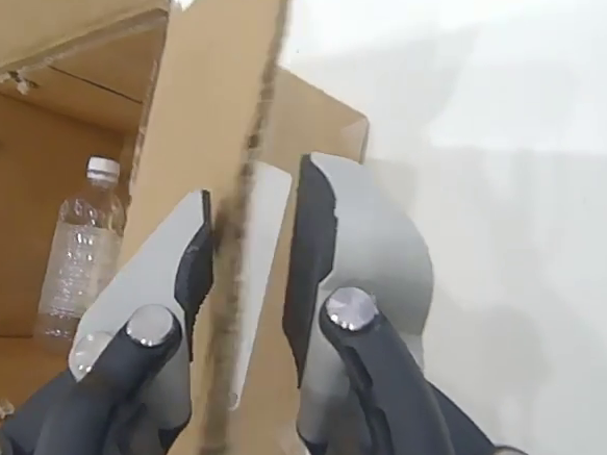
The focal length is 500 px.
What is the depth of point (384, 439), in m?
0.070
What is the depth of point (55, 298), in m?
0.458
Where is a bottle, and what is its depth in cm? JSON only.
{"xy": [91, 221], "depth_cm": 46.4}
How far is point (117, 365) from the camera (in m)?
0.081
